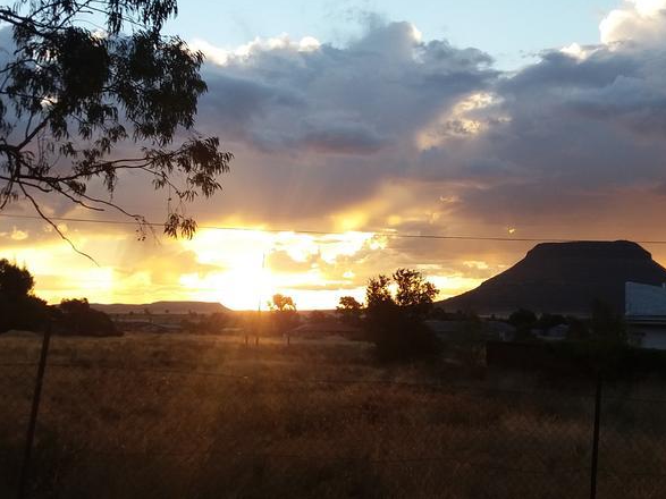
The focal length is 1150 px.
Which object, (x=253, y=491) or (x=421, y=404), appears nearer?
(x=253, y=491)

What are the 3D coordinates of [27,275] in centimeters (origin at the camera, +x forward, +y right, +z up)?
(6058, -1569, -132)

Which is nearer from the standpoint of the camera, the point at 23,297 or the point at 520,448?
the point at 520,448

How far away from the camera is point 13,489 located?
880cm

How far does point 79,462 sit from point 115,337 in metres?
47.2

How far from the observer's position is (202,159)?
10.9m

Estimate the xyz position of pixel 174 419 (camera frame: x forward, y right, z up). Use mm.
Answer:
(15082, -2047, -2199)

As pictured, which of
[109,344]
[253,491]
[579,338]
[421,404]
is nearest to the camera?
[253,491]

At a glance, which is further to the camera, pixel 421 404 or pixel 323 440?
pixel 421 404

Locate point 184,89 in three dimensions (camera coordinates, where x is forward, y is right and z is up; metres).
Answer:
(10.64, -1.35, 1.47)

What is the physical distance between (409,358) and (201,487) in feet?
85.4

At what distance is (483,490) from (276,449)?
2.73 m

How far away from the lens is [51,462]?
931 cm

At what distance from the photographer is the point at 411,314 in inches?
1384

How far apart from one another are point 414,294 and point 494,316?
31.8 meters

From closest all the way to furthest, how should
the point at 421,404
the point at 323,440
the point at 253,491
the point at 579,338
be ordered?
1. the point at 253,491
2. the point at 323,440
3. the point at 421,404
4. the point at 579,338

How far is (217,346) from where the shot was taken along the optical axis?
4740cm

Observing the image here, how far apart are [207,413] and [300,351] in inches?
1264

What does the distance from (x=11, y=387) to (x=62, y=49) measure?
10.8 meters

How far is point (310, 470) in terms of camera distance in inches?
403

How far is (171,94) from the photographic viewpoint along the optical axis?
415 inches

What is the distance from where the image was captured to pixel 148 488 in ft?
28.9

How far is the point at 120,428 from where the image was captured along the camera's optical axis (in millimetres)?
13178
